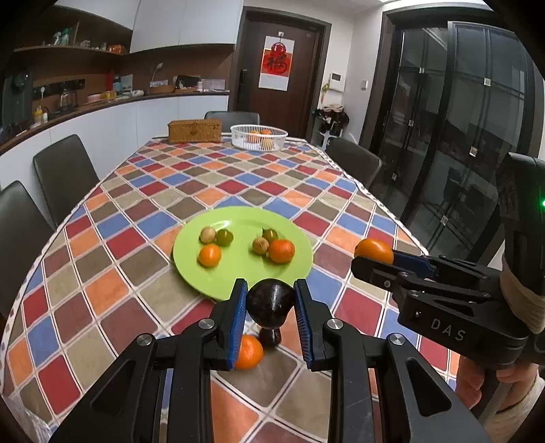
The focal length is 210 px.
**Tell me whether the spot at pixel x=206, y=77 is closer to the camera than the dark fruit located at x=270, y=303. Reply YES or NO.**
NO.

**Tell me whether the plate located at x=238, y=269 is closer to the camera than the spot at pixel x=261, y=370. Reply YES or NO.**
NO.

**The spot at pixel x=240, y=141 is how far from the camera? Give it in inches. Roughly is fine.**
32 inches.

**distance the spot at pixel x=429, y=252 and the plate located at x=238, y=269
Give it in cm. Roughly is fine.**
145 centimetres.

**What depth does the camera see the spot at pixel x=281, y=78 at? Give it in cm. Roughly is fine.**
192 centimetres.

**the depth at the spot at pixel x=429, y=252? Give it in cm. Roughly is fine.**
116 centimetres.

